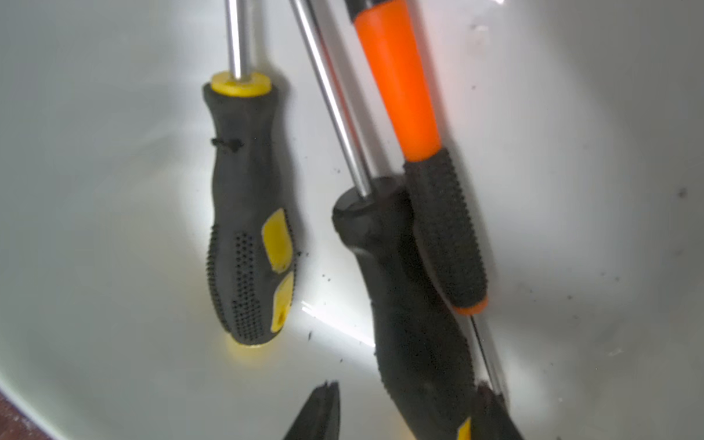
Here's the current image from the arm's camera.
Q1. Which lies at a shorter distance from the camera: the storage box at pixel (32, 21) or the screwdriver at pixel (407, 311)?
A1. In the depth comparison of the storage box at pixel (32, 21) and the screwdriver at pixel (407, 311), the closer one is the storage box.

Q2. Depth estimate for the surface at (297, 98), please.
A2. The camera is separated from the surface at (297, 98) by 109 mm.

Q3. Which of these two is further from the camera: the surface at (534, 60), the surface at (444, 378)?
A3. Comparing the surface at (534, 60) with the surface at (444, 378), the object at greater depth is the surface at (444, 378).

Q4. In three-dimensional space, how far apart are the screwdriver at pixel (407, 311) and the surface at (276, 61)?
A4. The direct distance between the screwdriver at pixel (407, 311) and the surface at (276, 61) works out to 73 mm.

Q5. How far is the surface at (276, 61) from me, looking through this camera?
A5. From where the picture was taken, the surface at (276, 61) is about 104 mm away.

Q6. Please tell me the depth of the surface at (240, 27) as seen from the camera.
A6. Looking through the camera, the surface at (240, 27) is about 97 mm away.

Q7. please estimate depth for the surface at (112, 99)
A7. The surface at (112, 99) sits 104 mm from the camera.

